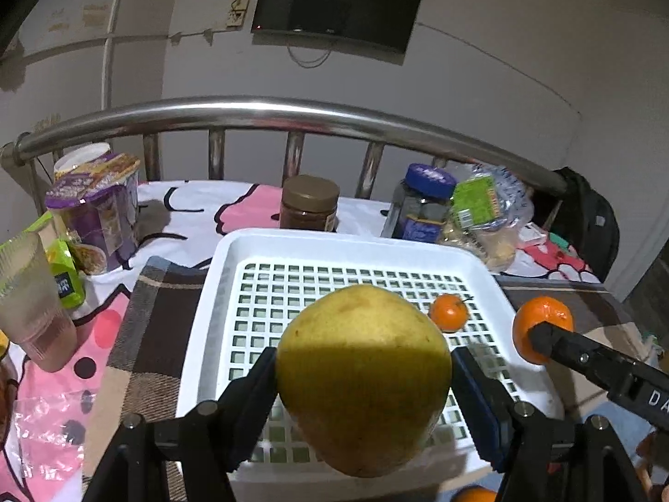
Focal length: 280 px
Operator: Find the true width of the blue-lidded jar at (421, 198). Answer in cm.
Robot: 7.0 centimetres
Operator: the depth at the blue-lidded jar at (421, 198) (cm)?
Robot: 31.6 centimetres
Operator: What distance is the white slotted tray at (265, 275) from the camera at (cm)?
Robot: 27.9 centimetres
